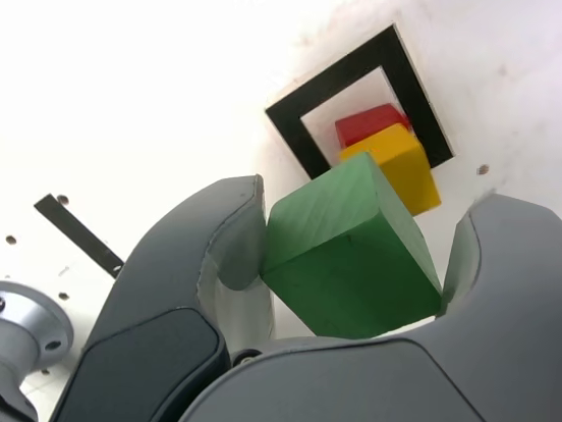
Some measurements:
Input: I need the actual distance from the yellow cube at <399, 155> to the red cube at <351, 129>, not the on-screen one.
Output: Approx. 5.6 centimeters
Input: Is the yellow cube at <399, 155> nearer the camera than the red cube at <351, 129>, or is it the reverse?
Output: The yellow cube
